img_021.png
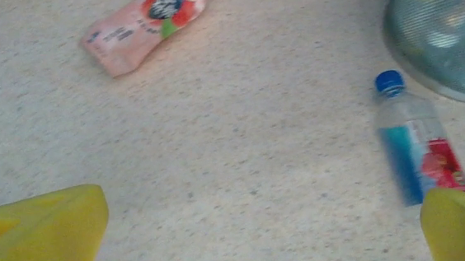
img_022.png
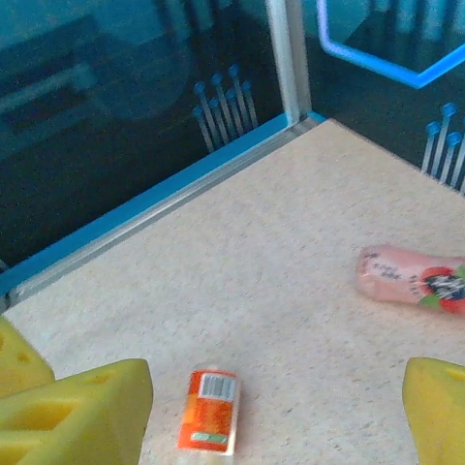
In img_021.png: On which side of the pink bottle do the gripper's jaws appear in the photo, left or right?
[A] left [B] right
B
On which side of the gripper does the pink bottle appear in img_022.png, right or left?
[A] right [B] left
A
